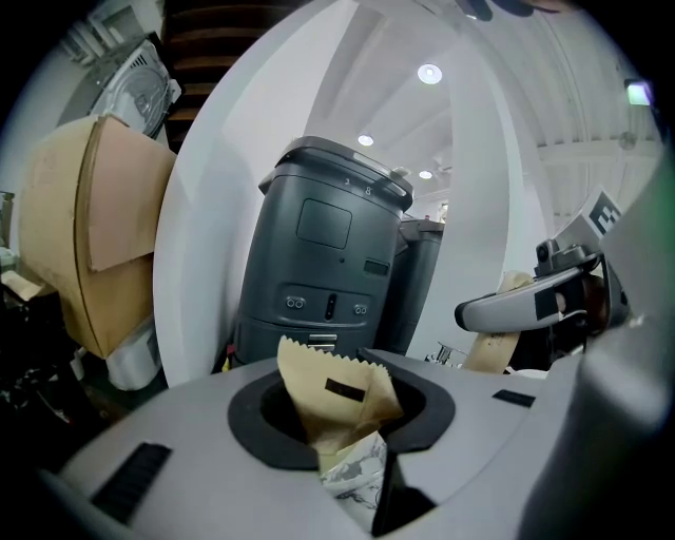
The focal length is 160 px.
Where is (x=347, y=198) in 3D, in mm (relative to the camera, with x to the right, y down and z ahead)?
(35, -228, 471)

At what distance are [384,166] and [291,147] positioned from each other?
0.929 ft

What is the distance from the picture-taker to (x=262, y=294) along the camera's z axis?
0.443 metres

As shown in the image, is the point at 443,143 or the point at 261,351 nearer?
the point at 261,351

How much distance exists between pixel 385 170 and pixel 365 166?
0.071 meters

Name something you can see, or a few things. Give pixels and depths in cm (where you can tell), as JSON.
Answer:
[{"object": "cardboard box", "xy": [84, 232]}, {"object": "dark grey machine", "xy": [323, 264], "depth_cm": 47.5}]

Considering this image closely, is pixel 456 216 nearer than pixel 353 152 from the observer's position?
No

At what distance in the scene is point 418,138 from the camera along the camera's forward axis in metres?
3.841

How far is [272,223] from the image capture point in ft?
1.412

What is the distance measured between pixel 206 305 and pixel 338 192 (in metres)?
0.565

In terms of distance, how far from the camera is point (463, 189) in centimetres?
45.6

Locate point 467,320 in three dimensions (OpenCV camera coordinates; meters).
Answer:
(0.103, 0.038, 0.101)

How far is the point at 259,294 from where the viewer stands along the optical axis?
0.443 metres

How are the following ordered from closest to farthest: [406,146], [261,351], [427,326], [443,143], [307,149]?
1. [307,149]
2. [261,351]
3. [427,326]
4. [443,143]
5. [406,146]

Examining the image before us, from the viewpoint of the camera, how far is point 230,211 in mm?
500

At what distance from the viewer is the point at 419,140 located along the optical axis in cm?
390.8

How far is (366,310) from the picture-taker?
569mm

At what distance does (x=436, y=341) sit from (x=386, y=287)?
0.270m
